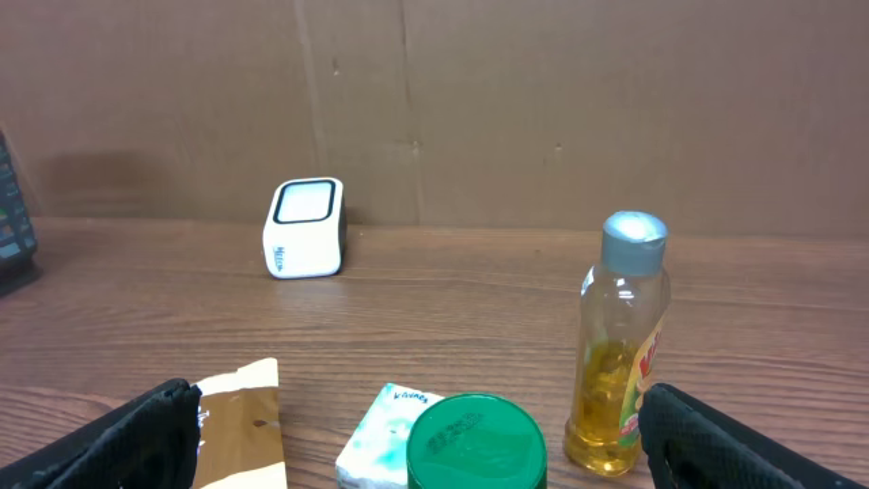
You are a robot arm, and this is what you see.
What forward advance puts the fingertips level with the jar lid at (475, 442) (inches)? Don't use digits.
Three inches
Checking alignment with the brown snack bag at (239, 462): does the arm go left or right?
Left
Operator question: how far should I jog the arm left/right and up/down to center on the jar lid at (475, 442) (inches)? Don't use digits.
Right one inch, down four inches
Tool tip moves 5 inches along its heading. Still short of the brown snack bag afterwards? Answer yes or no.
No
